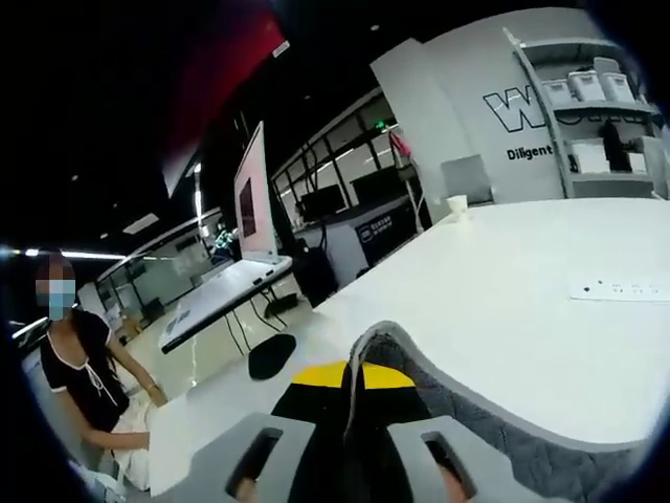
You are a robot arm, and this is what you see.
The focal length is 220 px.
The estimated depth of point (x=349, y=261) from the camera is 2.28m.
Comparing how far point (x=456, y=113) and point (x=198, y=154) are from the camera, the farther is point (x=456, y=113).
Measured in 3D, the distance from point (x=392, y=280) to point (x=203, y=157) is 0.52m.
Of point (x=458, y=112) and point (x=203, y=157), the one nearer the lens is point (x=203, y=157).
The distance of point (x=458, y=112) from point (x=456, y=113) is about 0.08m.
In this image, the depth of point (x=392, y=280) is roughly 0.45m.
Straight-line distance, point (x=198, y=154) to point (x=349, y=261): 1.95m.
